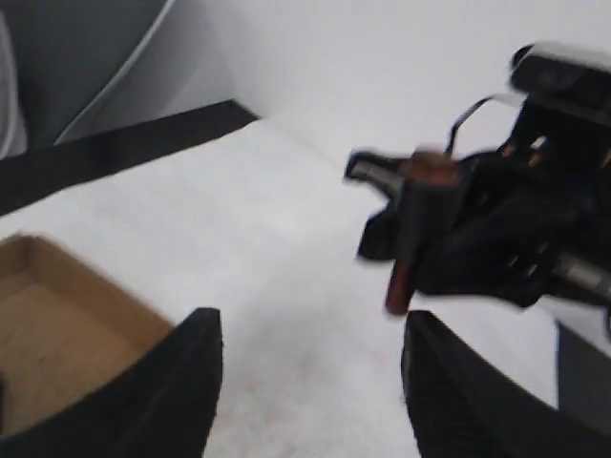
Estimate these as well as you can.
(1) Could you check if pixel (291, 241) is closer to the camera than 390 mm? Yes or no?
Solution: no
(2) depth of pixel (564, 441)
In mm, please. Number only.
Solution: 66
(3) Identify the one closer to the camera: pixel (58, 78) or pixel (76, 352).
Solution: pixel (76, 352)
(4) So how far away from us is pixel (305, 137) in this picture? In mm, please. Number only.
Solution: 809
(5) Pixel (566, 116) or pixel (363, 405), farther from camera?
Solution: pixel (363, 405)
